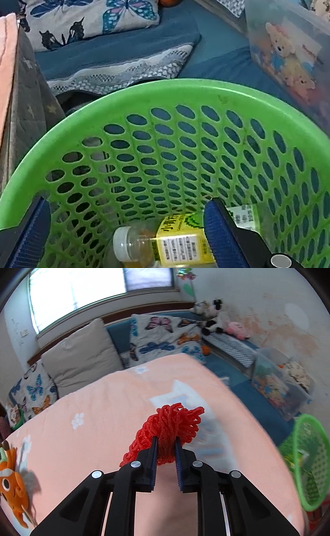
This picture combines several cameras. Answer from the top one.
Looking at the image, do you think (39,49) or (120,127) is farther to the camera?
(39,49)

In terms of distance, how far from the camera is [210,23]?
92.7cm

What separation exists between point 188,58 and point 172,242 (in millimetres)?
625

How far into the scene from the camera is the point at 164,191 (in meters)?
0.36

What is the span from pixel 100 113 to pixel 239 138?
0.431ft

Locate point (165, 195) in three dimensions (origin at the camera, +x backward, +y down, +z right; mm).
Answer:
(-362, 77, 1)

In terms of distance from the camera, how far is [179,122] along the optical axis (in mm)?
285

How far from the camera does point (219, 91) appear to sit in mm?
252

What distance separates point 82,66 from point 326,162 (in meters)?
0.81

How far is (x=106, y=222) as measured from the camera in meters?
0.32

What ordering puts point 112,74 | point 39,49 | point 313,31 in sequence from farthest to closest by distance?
1. point 39,49
2. point 112,74
3. point 313,31

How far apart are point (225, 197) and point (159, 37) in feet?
2.27

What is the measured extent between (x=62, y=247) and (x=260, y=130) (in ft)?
0.70

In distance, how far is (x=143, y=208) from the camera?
35.2 cm

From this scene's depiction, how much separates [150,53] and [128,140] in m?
0.61

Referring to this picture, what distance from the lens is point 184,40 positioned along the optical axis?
852 mm

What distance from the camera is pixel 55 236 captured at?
0.800ft

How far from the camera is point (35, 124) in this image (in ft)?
1.17

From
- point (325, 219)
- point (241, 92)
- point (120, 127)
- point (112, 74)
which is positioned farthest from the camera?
point (112, 74)

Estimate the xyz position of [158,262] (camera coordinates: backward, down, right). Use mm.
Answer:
(-273, 128, -4)

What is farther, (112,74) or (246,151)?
(112,74)

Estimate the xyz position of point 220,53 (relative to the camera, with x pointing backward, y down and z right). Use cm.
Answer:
(-81.2, -22.9, 16.2)
